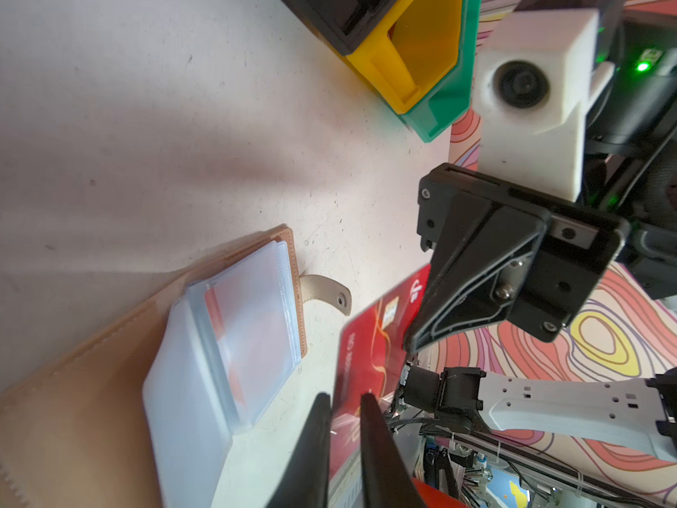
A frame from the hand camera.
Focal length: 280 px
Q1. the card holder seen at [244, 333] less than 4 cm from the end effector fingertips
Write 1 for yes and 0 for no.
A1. 0

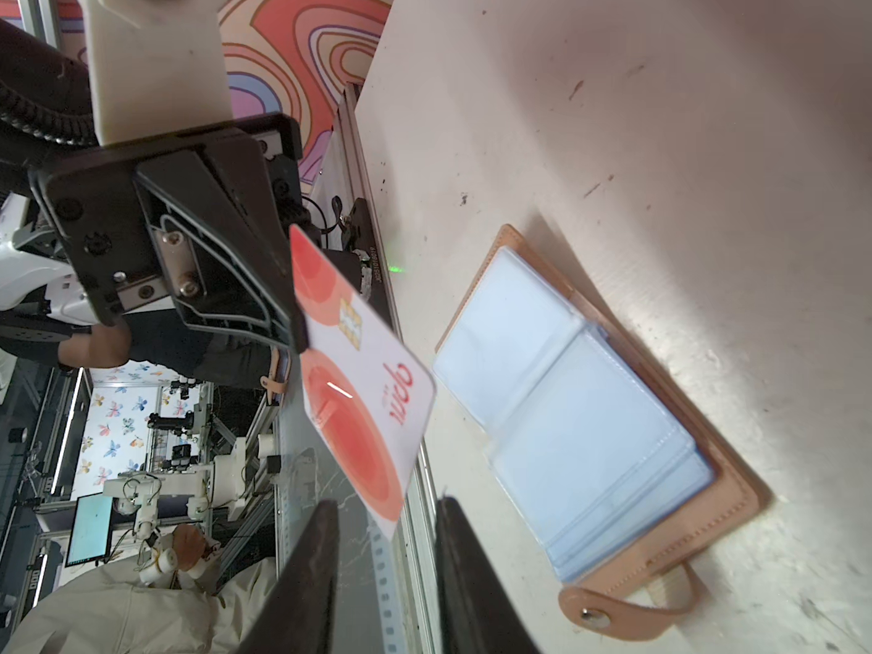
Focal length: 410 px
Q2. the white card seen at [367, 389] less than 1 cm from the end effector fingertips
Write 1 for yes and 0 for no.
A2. 0

